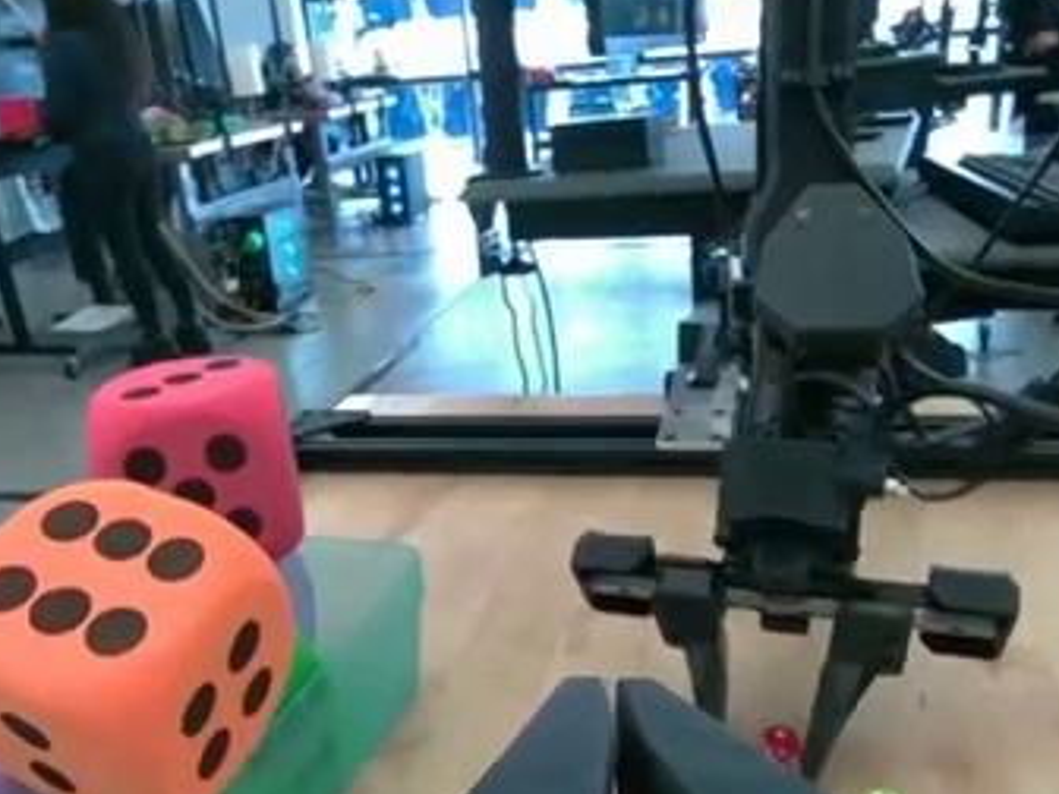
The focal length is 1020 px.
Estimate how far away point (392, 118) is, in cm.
485.3
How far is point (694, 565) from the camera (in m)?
0.439
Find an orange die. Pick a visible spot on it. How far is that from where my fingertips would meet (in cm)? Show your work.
Where the fingertips would meet: pixel (606, 712), depth ~ 11.0 cm
Orange die: pixel (108, 622), depth ~ 28.1 cm
Ahead = object depth - fingertip depth = 28.1 - 11.0 = 17.1 cm
Right of the fingertips ~ -12.1 cm
Down from the fingertips ~ 0.5 cm
Distance = sqrt(ahead**2 + right**2 + down**2) = sqrt(17.1**2 + (-12.1)**2 + 0.5**2) = 21.0 cm
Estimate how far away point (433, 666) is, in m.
0.525
